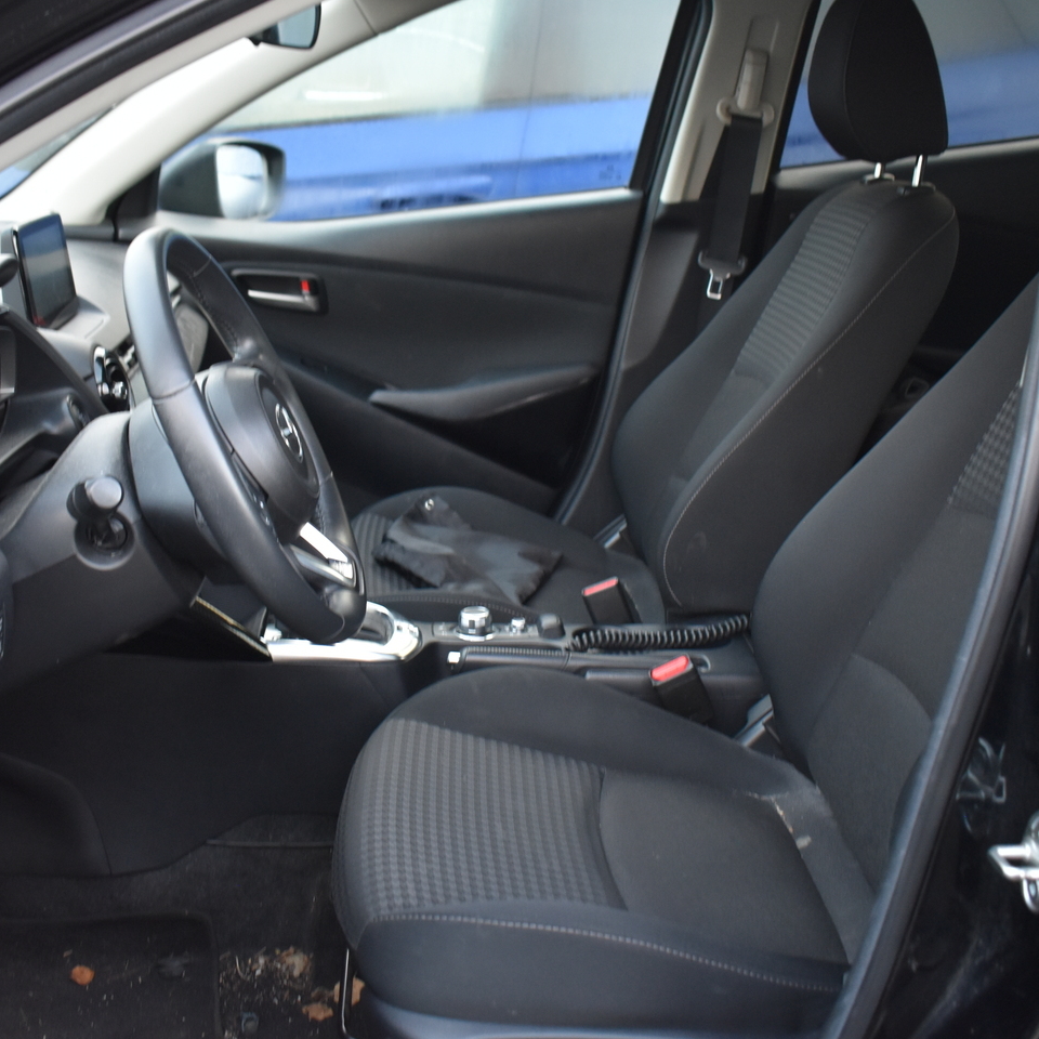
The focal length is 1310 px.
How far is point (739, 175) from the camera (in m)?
1.94
